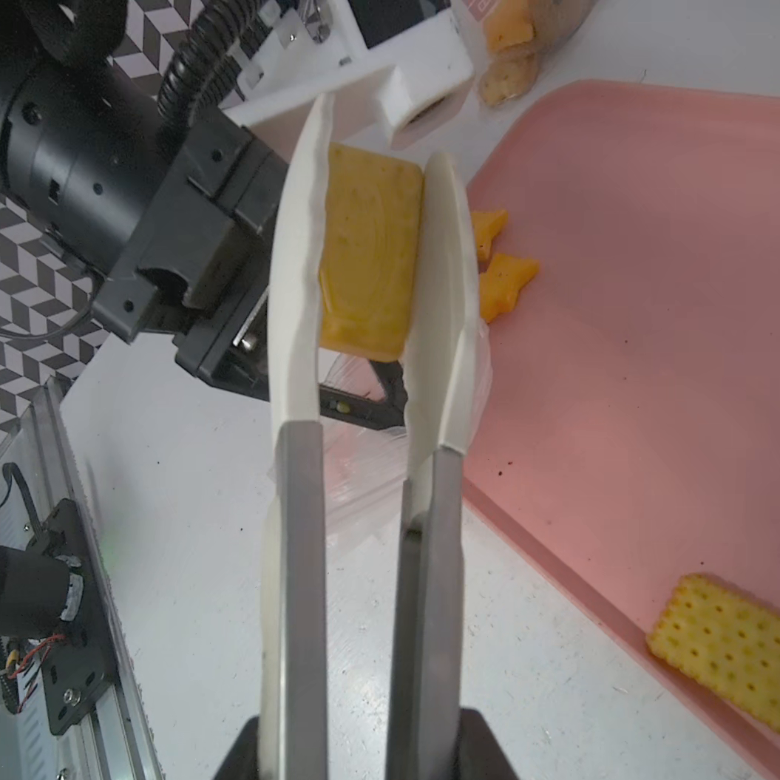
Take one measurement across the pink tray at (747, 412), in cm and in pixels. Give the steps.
True size ≈ 27.2 cm
Opposite edges: (736, 96), (736, 748)
Apparent size = 748 - 96 = 652 px
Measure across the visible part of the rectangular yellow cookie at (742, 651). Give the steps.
True size ≈ 3.2 cm
Opposite edges: (717, 695), (767, 610)
Apparent size = √((767 - 717)² + (695 - 610)²) = 99 px
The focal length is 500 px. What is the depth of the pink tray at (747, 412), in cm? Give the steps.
Depth = focal length · true size / apparent size = 500 · 27.2 / 652 = 20.9 cm
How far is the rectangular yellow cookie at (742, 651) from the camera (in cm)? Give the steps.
Depth = focal length · true size / apparent size = 500 · 3.2 / 99 = 16.2 cm
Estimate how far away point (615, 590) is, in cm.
20.0
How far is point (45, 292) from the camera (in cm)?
55.7
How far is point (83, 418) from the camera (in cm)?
50.0
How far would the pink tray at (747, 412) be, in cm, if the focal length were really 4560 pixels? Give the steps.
Depth = focal length · true size / apparent size = 4560 · 27.2 / 652 = 190.2 cm
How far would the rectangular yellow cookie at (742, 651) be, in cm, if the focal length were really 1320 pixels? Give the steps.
Depth = focal length · true size / apparent size = 1320 · 3.2 / 99 = 42.7 cm
